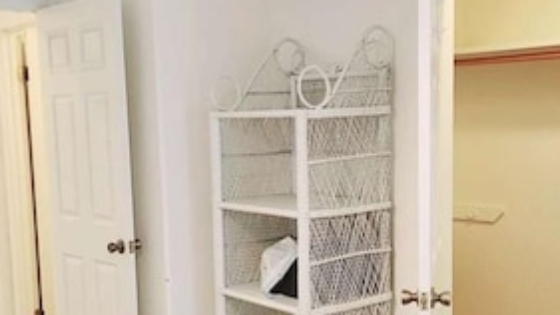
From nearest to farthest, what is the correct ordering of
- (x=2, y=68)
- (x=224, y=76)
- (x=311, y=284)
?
(x=311, y=284)
(x=224, y=76)
(x=2, y=68)

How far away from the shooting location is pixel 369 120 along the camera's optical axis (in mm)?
3020

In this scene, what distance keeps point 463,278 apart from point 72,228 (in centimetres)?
203

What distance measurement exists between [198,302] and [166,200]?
18.9 inches

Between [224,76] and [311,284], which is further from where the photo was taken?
[224,76]

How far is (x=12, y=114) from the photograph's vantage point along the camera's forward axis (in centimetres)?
464

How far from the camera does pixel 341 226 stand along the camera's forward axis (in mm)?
2933

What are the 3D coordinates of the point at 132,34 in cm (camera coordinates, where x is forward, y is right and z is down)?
(342, -63, -52)

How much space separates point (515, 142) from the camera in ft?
12.7

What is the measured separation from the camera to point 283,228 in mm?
3432

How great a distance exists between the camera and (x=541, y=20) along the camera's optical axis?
143 inches

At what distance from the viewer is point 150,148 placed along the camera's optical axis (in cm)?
337

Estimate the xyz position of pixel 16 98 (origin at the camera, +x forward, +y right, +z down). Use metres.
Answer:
(4.63, -1.52, -0.33)

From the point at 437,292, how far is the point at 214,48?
1.59 meters

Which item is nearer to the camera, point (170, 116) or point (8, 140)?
point (170, 116)

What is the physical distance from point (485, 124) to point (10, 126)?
2.69m

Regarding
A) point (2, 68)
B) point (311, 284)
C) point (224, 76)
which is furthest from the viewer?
point (2, 68)

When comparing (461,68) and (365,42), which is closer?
(365,42)

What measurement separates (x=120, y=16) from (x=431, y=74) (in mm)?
1628

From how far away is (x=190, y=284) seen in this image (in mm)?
3401

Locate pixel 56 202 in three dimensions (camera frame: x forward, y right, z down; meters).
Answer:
(3.82, -1.08, 0.22)

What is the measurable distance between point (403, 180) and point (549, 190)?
1.12m

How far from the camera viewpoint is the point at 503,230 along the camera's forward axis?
3.94m
